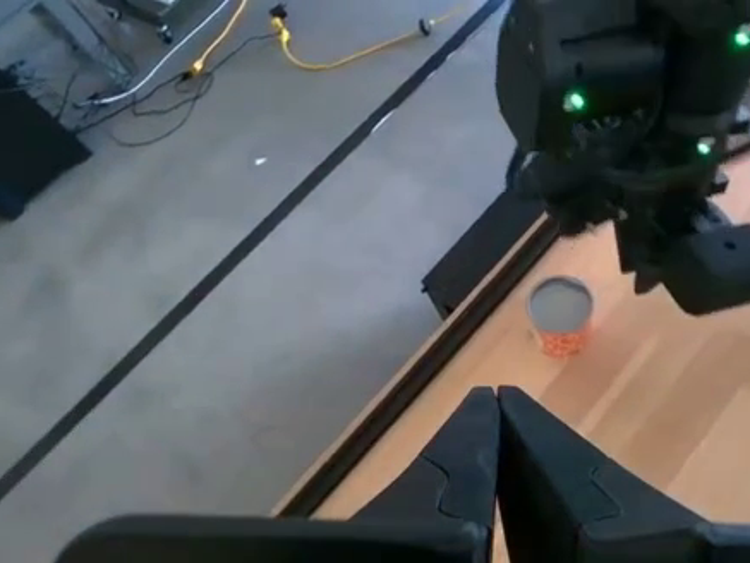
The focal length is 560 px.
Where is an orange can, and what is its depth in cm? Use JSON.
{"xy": [560, 299], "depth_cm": 54.4}
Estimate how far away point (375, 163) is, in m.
2.054
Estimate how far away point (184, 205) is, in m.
2.218
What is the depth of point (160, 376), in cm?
182.1
